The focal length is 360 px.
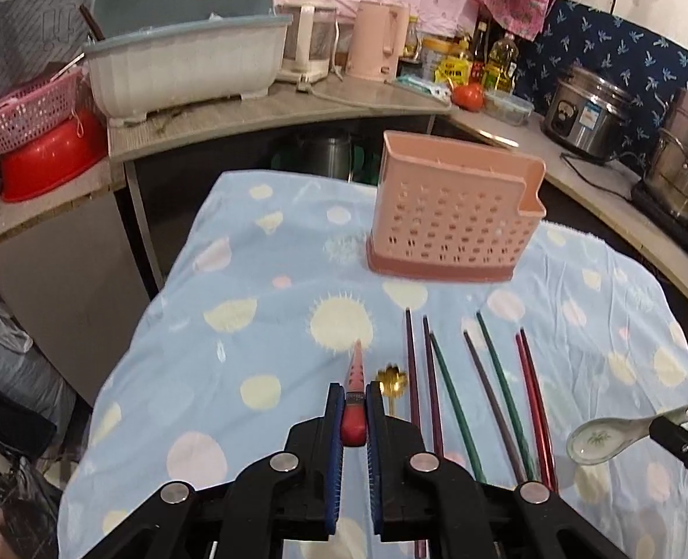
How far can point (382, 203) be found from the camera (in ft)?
1.16

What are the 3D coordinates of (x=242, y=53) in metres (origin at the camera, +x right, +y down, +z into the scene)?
(-0.194, -0.430, 0.562)

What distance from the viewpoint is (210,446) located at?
0.24m

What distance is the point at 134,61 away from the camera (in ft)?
1.48

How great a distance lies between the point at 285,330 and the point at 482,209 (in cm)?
22.8

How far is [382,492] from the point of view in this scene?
0.213 ft

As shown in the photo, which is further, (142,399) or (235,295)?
(235,295)

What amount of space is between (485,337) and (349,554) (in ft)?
0.81

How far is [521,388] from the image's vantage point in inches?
12.09

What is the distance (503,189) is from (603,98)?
0.82 metres

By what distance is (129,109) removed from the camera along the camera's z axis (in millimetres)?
518

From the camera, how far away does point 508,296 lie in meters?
0.40

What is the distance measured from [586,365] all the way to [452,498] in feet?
1.23

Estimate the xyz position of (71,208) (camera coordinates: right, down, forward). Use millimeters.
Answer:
(-489, -135, 498)

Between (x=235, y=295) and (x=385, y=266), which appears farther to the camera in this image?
(x=385, y=266)

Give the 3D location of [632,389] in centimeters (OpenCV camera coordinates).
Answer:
(33.6, 12.3, 30.2)

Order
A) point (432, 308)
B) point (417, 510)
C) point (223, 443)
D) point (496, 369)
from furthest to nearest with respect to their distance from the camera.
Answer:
point (432, 308) > point (496, 369) > point (223, 443) > point (417, 510)

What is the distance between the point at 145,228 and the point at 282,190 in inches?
12.89

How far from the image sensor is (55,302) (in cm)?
56.9

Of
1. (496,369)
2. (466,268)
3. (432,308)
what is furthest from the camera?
(466,268)

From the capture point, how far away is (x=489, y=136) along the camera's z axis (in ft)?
2.56

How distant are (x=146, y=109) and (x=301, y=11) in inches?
16.47

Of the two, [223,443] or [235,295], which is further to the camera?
[235,295]
